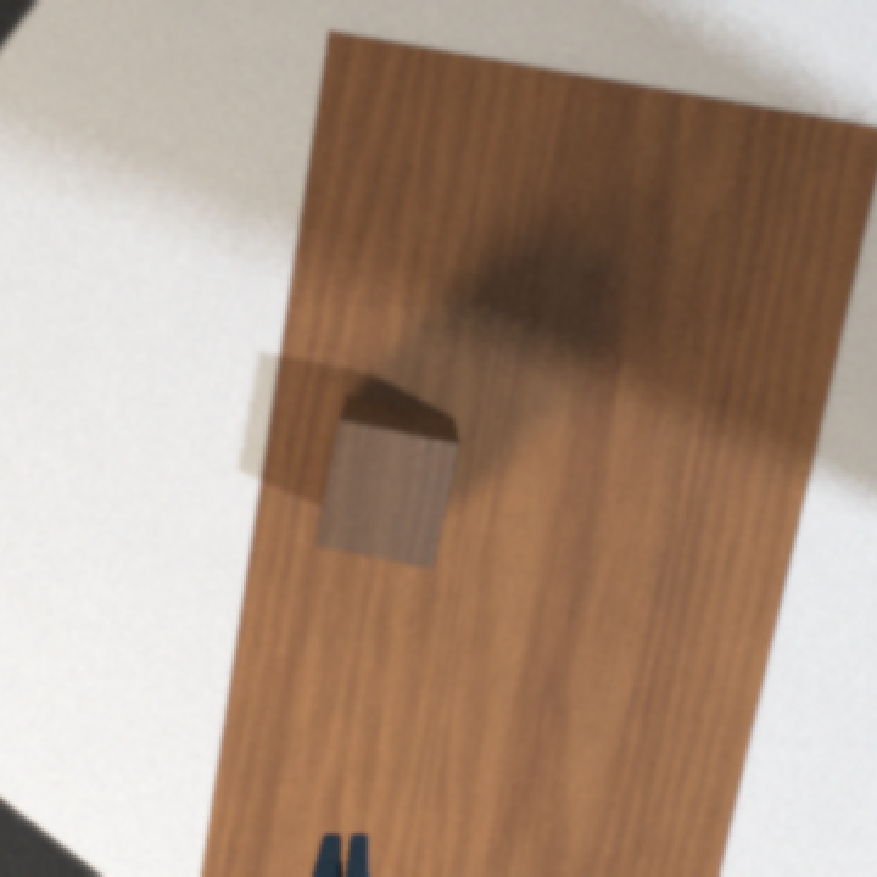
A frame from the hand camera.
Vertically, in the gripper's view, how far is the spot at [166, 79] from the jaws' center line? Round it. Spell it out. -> Thirteen centimetres up
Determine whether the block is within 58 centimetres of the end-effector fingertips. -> Yes
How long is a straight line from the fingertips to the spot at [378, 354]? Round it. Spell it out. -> Thirty-two centimetres
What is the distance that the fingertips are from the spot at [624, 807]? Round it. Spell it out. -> Thirty-six centimetres
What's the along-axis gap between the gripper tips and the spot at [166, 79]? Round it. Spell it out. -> Thirty-two centimetres
